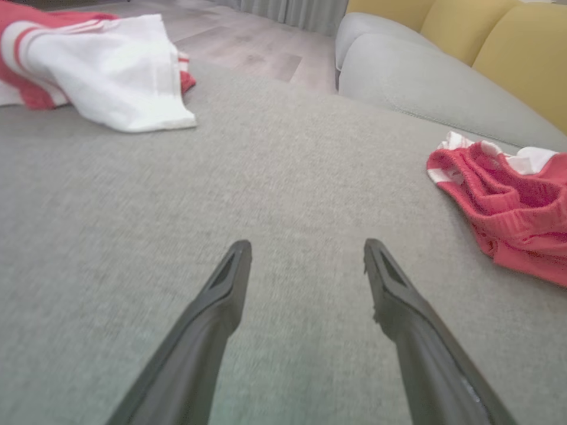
Compute the depth of the point at [348, 353] in camera coordinates.
Options: 257 millimetres | 127 millimetres
=> 127 millimetres
Compute the depth of the point at [481, 110] in camera coordinates.
Options: 2378 millimetres | 959 millimetres | 609 millimetres | 1510 millimetres
=> 609 millimetres
Compute the depth of the point at [329, 172] in camera coordinates.
Options: 222 millimetres | 60 millimetres | 31 millimetres | 115 millimetres
=> 222 millimetres
Compute the depth of the point at [65, 61] in camera coordinates.
Options: 141 millimetres | 203 millimetres | 97 millimetres | 67 millimetres
=> 203 millimetres
Compute the depth of the point at [119, 75] in camera coordinates.
Options: 668 millimetres | 397 millimetres | 235 millimetres | 140 millimetres
=> 235 millimetres
Compute the depth of the point at [22, 156] in camera coordinates.
Options: 55 millimetres | 340 millimetres | 101 millimetres | 185 millimetres
=> 185 millimetres
